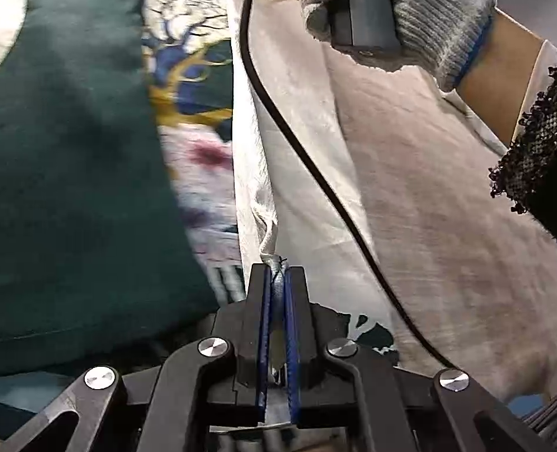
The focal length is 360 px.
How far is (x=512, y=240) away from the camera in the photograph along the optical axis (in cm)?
34.7

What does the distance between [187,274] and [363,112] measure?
217 mm

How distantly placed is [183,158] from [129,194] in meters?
0.037

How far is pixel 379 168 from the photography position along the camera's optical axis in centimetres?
25.9

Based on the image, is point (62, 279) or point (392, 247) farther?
point (392, 247)

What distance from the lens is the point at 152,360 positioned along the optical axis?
4.75 inches

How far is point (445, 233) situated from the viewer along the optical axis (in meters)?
0.267

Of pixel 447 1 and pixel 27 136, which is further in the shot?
pixel 447 1

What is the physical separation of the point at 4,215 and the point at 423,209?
26.7 centimetres

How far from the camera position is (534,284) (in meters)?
0.334

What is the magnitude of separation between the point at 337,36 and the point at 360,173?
0.307 feet

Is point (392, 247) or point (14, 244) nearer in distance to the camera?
point (14, 244)

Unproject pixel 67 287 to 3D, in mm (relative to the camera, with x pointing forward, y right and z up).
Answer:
(115, -76, -24)

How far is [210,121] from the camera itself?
0.636 ft

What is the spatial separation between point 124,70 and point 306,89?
133 millimetres

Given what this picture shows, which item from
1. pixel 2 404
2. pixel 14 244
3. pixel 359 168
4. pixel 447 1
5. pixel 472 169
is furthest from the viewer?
pixel 472 169

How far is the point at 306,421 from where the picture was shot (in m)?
0.069

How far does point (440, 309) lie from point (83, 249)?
207 mm

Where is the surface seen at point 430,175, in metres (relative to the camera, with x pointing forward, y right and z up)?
(0.302, 0.136, 0.043)

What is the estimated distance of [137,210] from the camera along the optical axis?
14.5 centimetres

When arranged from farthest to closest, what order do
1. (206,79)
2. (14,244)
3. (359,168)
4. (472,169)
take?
(472,169) > (359,168) > (206,79) > (14,244)

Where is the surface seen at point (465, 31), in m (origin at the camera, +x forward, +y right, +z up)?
(0.160, 0.105, 0.104)

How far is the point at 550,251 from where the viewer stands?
1.416 ft
